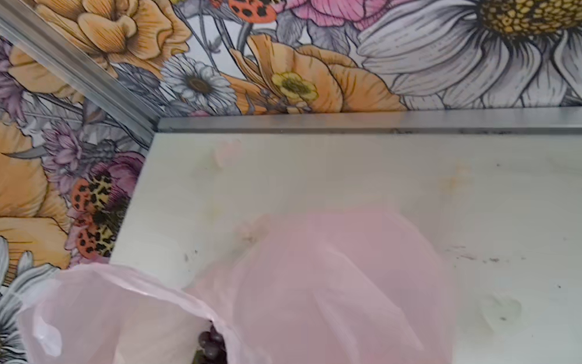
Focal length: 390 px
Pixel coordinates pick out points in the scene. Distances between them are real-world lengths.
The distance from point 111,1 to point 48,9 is 5.0 in.
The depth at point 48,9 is 22.2 in.
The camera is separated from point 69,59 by 25.1 in.
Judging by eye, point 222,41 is 20.3 in from the camera.
